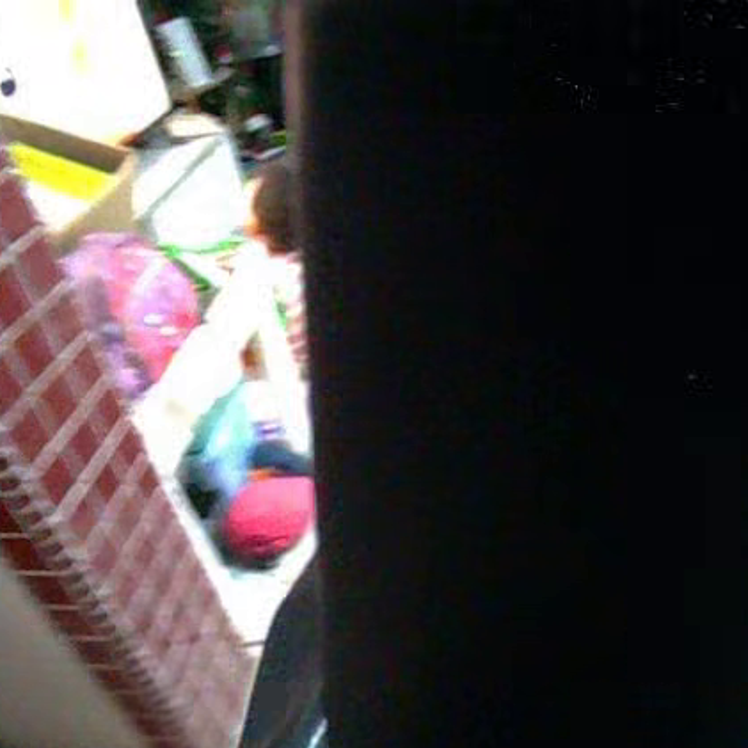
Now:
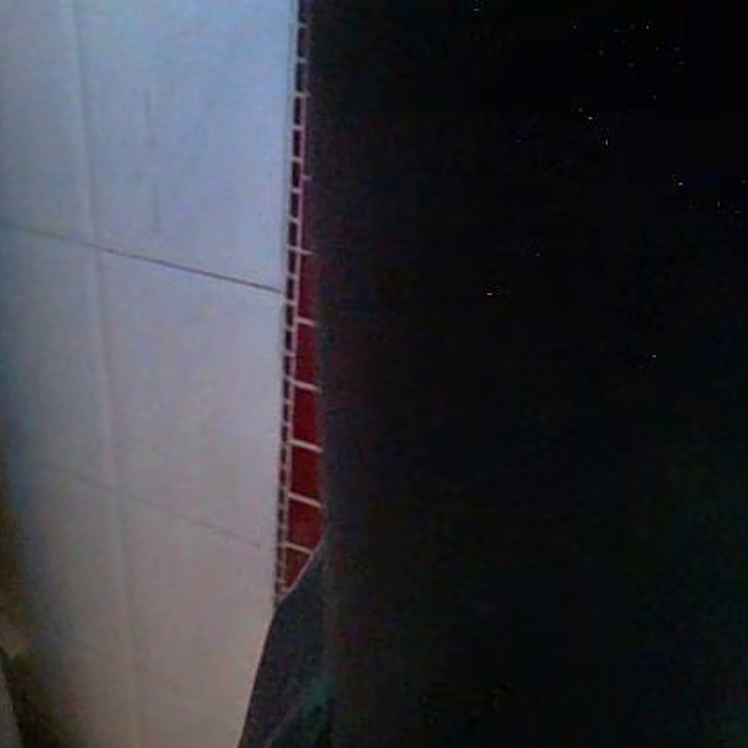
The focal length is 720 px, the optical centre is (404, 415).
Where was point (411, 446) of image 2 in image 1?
moved
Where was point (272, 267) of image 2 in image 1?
out of view
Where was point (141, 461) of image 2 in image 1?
out of view
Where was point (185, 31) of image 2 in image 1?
out of view
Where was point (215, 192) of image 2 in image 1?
out of view
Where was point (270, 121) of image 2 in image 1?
out of view
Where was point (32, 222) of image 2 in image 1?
out of view
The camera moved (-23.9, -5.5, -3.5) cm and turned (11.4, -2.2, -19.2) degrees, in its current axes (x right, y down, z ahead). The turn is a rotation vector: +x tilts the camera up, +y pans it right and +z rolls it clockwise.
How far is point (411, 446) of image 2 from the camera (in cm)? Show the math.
In image 1: it moved, so can't triangulate
Depth ≈ 5.1 cm
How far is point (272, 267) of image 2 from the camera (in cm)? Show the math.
In image 1: out of view, so can't triangulate
Depth ≈ 51.3 cm
